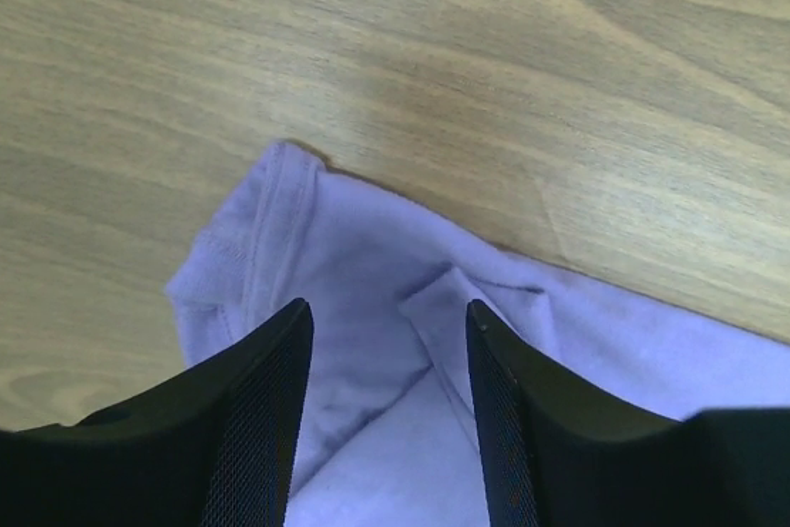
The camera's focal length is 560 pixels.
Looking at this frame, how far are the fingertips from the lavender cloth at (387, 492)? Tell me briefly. The lavender cloth at (387, 492) sits 7.5 cm from the gripper's fingertips.
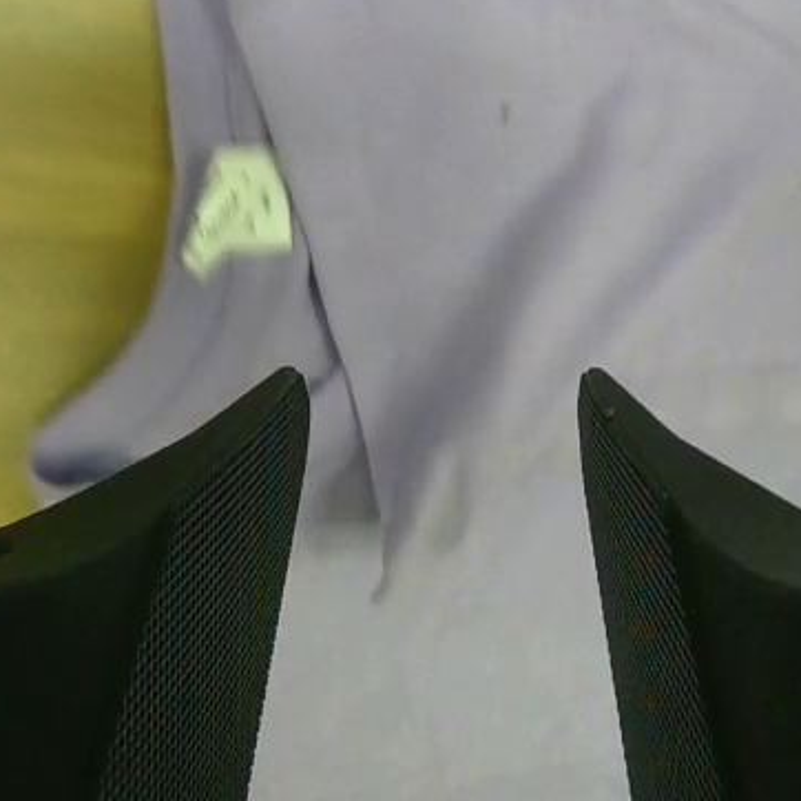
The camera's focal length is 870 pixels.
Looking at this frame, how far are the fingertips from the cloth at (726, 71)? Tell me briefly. The cloth at (726, 71) sits 16.0 cm from the gripper's fingertips.
